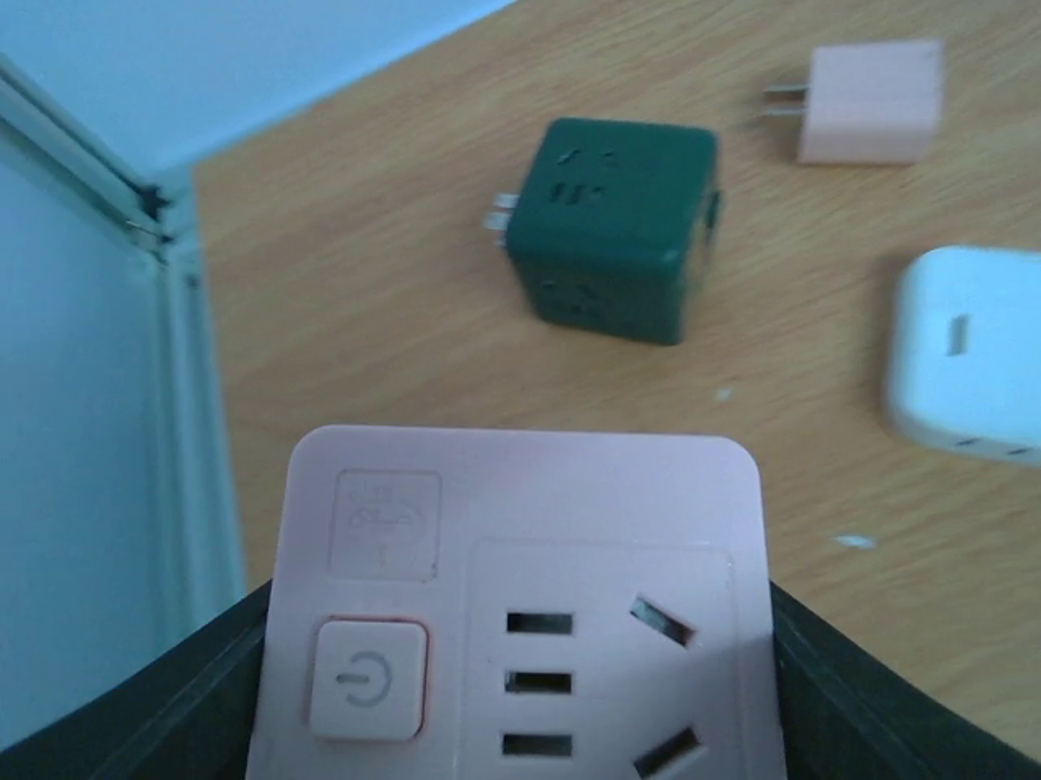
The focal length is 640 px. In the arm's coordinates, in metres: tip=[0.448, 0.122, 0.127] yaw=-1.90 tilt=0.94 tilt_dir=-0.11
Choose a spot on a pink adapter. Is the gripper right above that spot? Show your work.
Pink adapter: pixel (871, 101)
Going straight down, the gripper lands at: (519, 610)
Gap right in the image ≈ 0.101 m
Gap up in the image ≈ 0.176 m
Image right, in the arm's axes = (cos(yaw), sin(yaw)) = (cos(-1.90), sin(-1.90)) = (-0.323, -0.946)
Image up, in the arm's axes = (-sin(yaw), cos(yaw)) = (0.946, -0.323)
Move = gap right × image right + gap up × image up = 0.101 × (-0.323, -0.946) + 0.176 × (0.946, -0.323) = (0.134, -0.152) m
Target = tip + move = (0.448, 0.122) + (0.134, -0.152) = (0.582, -0.030) m
Distance to move = √(0.134² + (-0.152)²) = 0.203 m
Lined up (within 0.02 m)? 0.203 ≥ 0.02, so no
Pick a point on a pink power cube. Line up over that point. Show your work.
Pink power cube: pixel (521, 602)
Going straight down, the gripper lands at: (519, 610)
Gap right in the image ≈ 0.007 m
Gap up in the image ≈ -0.002 m
Image right, in the arm's axes = (cos(yaw), sin(yaw)) = (cos(-1.90), sin(-1.90)) = (-0.323, -0.946)
Image up, in the arm's axes = (-sin(yaw), cos(yaw)) = (0.946, -0.323)
Move = gap right × image right + gap up × image up = 0.007 × (-0.323, -0.946) + (-0.002) × (0.946, -0.323) = (-0.004, -0.006) m
Target = tip + move = (0.448, 0.122) + (-0.004, -0.006) = (0.444, 0.116) m
Distance to move = √((-0.004)² + (-0.006)²) = 0.007 m
Already lined up (within 0.02 m)? 0.007 < 0.02, so yes
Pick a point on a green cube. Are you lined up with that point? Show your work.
Green cube: pixel (615, 228)
Going straight down, the gripper lands at: (519, 610)
Gap right in the image ≈ 0.013 m
Gap up in the image ≈ 0.114 m
Image right, in the arm's axes = (cos(yaw), sin(yaw)) = (cos(-1.90), sin(-1.90)) = (-0.323, -0.946)
Image up, in the arm's axes = (-sin(yaw), cos(yaw)) = (0.946, -0.323)
Move = gap right × image right + gap up × image up = 0.013 × (-0.323, -0.946) + 0.114 × (0.946, -0.323) = (0.104, -0.049) m
Target = tip + move = (0.448, 0.122) + (0.104, -0.049) = (0.552, 0.073) m
Distance to move = √(0.104² + (-0.049)²) = 0.115 m
Lined up (within 0.02 m)? 0.115 ≥ 0.02, so no
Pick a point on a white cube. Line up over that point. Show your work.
White cube: pixel (968, 350)
Going straight down, the gripper lands at: (519, 610)
Gap right in the image ≈ 0.109 m
Gap up in the image ≈ 0.083 m
Image right, in the arm's axes = (cos(yaw), sin(yaw)) = (cos(-1.90), sin(-1.90)) = (-0.323, -0.946)
Image up, in the arm's axes = (-sin(yaw), cos(yaw)) = (0.946, -0.323)
Move = gap right × image right + gap up × image up = 0.109 × (-0.323, -0.946) + 0.083 × (0.946, -0.323) = (0.043, -0.130) m
Target = tip + move = (0.448, 0.122) + (0.043, -0.130) = (0.491, -0.008) m
Distance to move = √(0.043² + (-0.130)²) = 0.137 m
Already lined up (within 0.02 m)? 0.137 ≥ 0.02, so no
